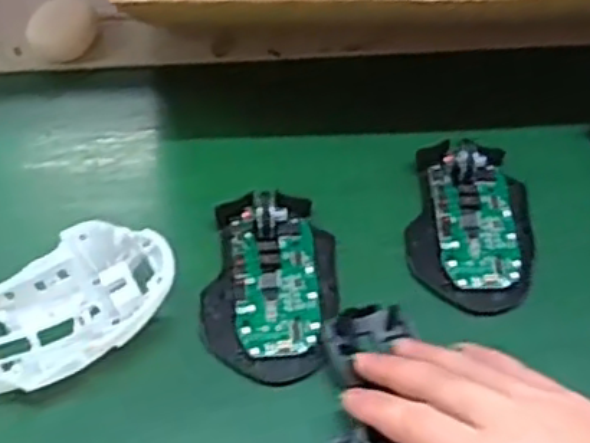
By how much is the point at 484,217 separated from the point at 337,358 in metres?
0.132

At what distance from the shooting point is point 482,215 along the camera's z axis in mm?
502

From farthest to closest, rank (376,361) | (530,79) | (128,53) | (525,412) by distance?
(530,79), (128,53), (376,361), (525,412)

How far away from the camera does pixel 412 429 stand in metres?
0.381

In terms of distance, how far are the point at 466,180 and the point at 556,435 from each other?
187mm

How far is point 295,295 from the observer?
46.9cm

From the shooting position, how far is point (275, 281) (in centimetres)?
47.5

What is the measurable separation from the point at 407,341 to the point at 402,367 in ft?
0.090

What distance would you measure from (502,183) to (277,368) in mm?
182

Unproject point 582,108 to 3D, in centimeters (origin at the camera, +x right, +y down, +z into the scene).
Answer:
(26.9, -10.6, 77.9)

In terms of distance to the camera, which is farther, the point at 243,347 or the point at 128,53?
the point at 128,53

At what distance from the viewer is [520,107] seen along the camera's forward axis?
2.702 ft

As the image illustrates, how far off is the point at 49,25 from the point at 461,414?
38.7 centimetres

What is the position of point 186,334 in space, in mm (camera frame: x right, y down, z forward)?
(-60, 62, 472)

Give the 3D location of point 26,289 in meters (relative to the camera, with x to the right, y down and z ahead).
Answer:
(-0.143, 0.036, 0.459)

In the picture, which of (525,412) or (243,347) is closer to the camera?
(525,412)

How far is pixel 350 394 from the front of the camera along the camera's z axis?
411 millimetres

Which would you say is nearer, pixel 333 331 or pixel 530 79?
pixel 333 331

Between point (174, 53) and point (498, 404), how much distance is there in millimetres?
355

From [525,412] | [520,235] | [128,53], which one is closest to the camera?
[525,412]

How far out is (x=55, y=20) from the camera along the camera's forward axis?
586 mm

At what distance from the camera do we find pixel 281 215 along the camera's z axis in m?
0.486

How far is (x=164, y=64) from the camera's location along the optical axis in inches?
24.15
